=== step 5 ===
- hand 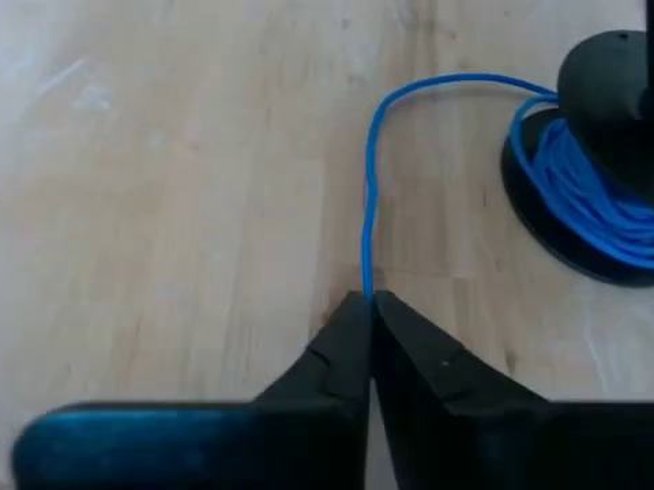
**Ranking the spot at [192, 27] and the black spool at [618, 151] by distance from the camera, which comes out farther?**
the spot at [192, 27]

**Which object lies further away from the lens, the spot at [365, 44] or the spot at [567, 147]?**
the spot at [365, 44]

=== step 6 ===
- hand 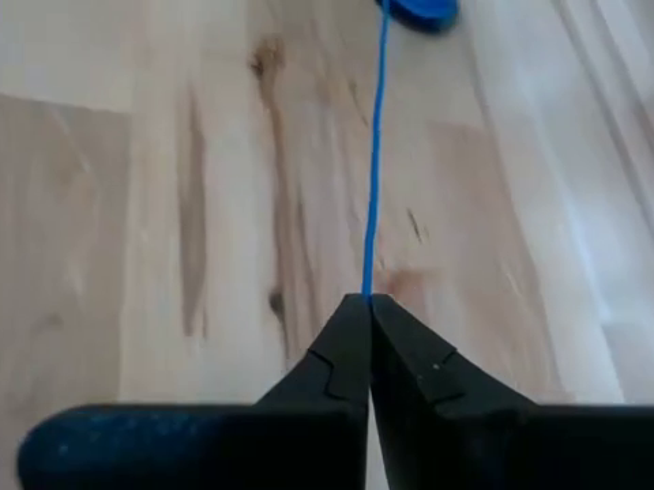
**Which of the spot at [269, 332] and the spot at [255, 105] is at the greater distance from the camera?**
the spot at [255, 105]

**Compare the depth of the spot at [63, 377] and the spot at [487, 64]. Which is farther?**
the spot at [487, 64]

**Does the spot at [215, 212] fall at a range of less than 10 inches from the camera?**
yes

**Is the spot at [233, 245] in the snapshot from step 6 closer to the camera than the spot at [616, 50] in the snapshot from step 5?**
no

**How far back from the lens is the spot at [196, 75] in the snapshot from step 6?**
7 inches

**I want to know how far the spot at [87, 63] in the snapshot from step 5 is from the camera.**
5 inches

